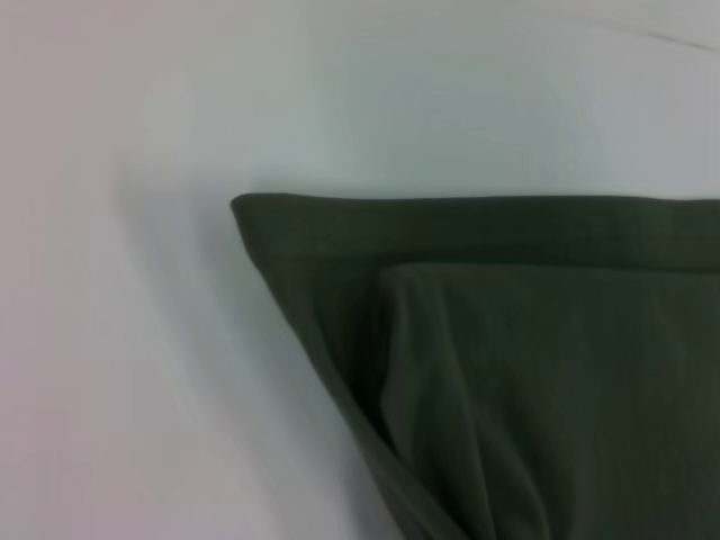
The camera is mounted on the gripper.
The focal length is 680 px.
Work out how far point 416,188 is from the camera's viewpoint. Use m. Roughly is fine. 0.27m
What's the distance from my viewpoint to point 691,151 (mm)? 340mm
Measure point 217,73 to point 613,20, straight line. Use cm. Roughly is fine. 22cm
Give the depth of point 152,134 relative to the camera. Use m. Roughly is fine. 0.23m
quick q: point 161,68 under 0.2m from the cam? Nope
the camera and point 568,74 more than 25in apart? Nope
